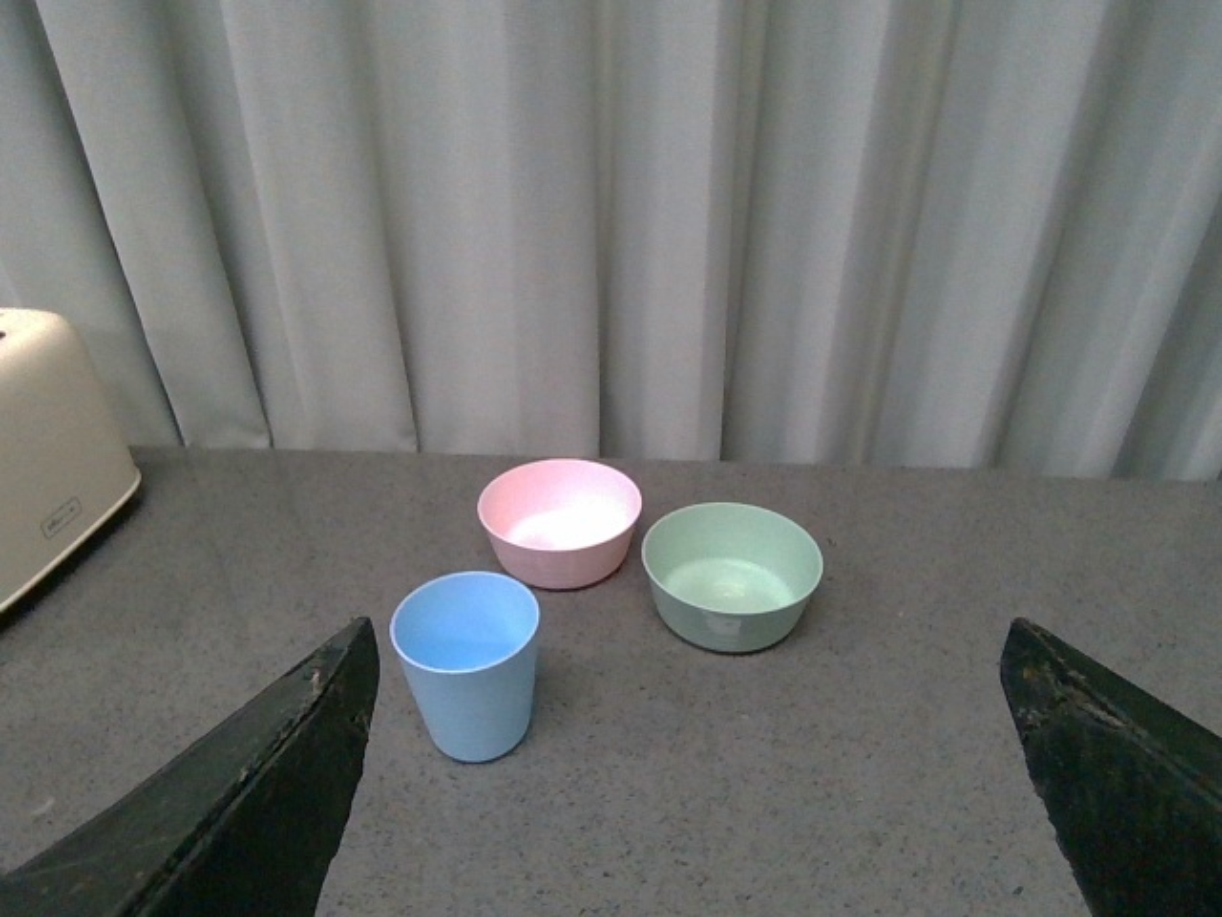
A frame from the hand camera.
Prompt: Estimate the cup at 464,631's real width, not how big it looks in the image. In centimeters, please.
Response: approximately 6.7 centimeters

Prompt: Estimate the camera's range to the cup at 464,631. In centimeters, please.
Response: approximately 44.3 centimeters

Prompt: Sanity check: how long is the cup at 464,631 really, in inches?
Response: approximately 4.0 inches

